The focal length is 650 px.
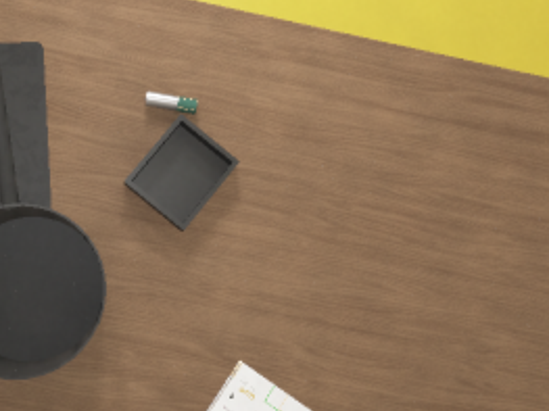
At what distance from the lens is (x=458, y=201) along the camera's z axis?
97.1 cm

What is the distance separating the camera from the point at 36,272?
0.816m

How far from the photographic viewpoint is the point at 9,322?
802mm

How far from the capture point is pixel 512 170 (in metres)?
0.996
